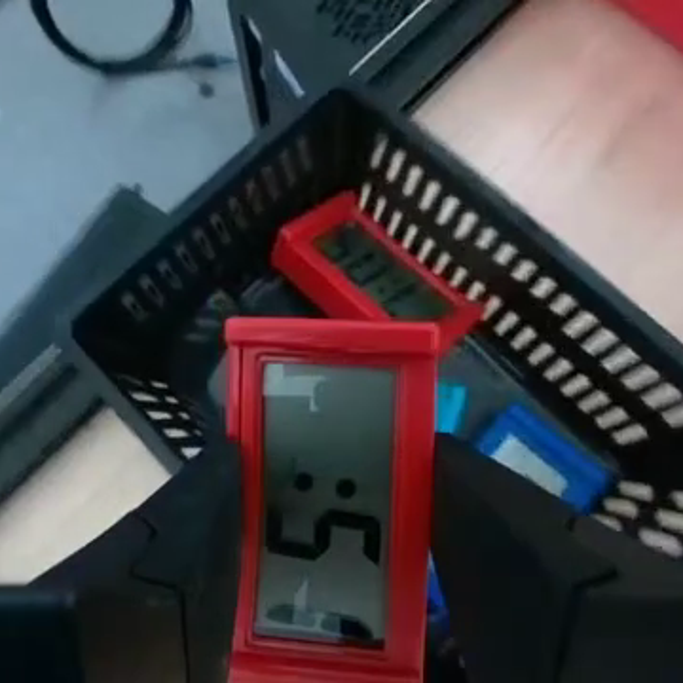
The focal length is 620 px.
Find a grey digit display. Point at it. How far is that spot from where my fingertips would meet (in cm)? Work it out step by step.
Where the fingertips would meet: pixel (329, 455), depth ≈ 11.0 cm
Grey digit display: pixel (329, 401), depth ≈ 9.7 cm
Forward = object depth - fingertip depth = 9.7 - 11.0 = -1.3 cm
Right of the fingertips ≈ -0.1 cm
Down from the fingertips ≈ -1.1 cm
Total distance = sqrt(forward^2 + right^2 + down^2) = sqrt((-1.3)^2 + (-0.1)^2 + (-1.1)^2) = 1.7 cm
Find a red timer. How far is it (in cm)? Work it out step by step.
Pixel: (336, 255)
Opposite edges: (299, 218), (448, 348)
Size in pixels = sqrt((448 - 299)^2 + (348 - 218)^2) = 198 px
Physical size ≈ 6.0 cm
Distance = focal length * physical size / size in pixels = 620 * 6.0 / 198 = 18.8 cm
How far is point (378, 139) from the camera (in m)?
0.177
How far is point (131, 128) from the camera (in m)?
1.218
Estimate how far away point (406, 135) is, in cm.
16.8
